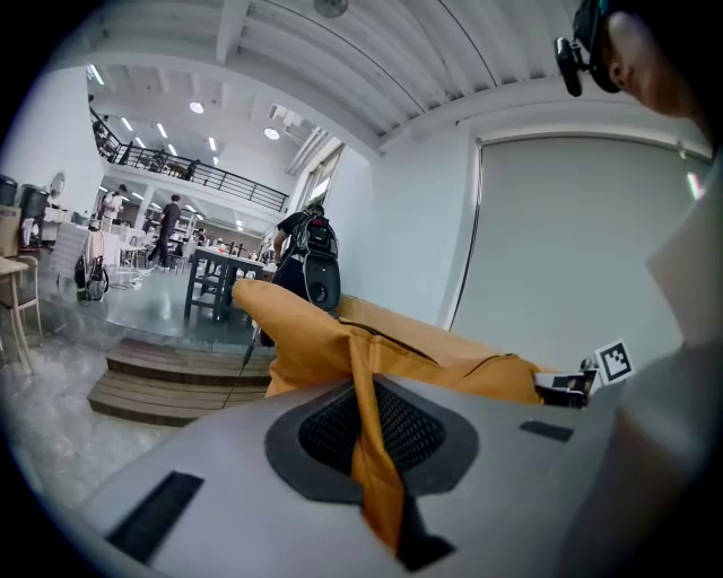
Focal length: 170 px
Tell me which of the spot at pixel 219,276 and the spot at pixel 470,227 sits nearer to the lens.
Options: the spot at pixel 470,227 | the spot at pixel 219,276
the spot at pixel 470,227
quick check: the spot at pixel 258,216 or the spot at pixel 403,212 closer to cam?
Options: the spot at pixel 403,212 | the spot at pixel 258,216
the spot at pixel 403,212
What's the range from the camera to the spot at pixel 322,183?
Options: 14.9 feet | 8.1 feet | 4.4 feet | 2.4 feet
14.9 feet
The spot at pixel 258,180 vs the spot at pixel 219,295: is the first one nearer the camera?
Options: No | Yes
No
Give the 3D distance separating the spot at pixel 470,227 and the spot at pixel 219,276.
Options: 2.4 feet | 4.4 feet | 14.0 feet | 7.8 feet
7.8 feet
